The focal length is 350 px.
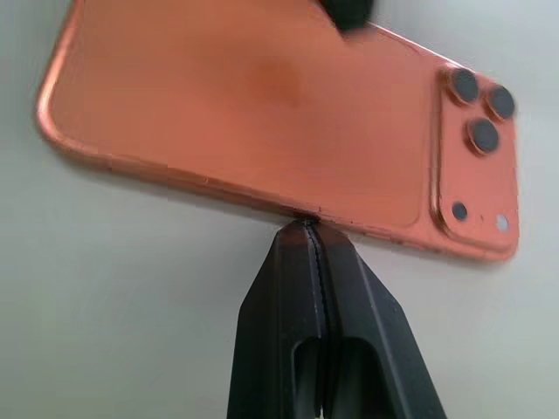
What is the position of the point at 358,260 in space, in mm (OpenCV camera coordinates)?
(17, 11, 72)

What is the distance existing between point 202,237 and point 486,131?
0.399ft

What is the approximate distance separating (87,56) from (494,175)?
0.147 meters

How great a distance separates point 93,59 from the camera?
0.085m

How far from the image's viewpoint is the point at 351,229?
102mm

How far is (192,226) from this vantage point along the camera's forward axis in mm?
96

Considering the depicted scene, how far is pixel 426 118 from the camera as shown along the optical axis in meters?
0.131

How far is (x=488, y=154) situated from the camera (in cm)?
13.7

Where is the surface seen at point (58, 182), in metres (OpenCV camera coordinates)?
(-0.057, -0.007, 0.090)

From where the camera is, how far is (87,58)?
0.085 meters

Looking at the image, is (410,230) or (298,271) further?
(410,230)

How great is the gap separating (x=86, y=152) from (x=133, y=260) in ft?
0.101

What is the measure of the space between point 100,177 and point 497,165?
0.146m

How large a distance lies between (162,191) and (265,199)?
28 mm

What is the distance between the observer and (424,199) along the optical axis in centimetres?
12.1

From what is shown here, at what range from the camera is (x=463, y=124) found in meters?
0.137

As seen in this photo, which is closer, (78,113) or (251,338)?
(251,338)

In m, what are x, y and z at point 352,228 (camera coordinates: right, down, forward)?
(0.023, 0.006, 0.101)

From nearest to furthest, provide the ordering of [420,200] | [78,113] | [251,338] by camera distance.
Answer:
[251,338]
[78,113]
[420,200]

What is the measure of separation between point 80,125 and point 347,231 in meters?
0.077

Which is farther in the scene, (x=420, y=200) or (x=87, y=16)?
(x=420, y=200)

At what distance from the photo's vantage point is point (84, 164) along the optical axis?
0.295 ft

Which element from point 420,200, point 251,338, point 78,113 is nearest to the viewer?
point 251,338
